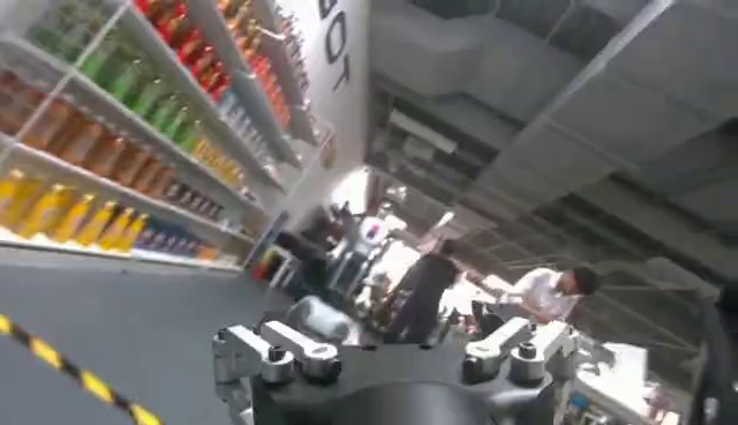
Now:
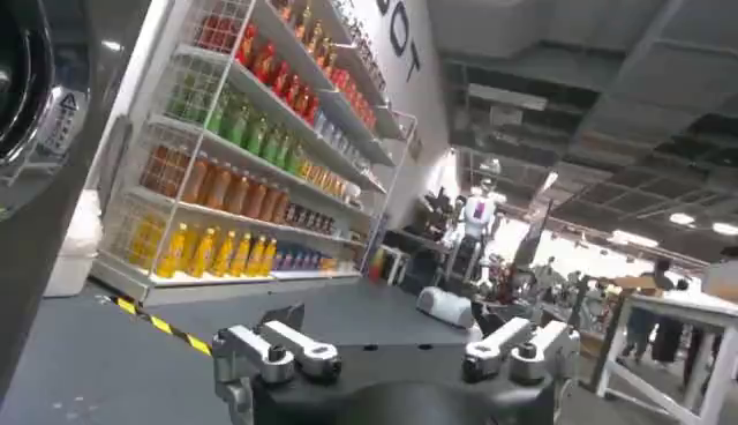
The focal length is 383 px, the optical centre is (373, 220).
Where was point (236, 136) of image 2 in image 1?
[119, 90]
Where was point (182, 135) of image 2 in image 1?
[43, 68]
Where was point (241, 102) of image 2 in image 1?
[134, 54]
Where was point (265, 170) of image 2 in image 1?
[149, 137]
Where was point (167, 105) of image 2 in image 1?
[29, 28]
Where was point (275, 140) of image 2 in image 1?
[168, 107]
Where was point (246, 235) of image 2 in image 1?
[108, 202]
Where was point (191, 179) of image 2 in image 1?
[43, 121]
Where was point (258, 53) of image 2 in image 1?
[167, 8]
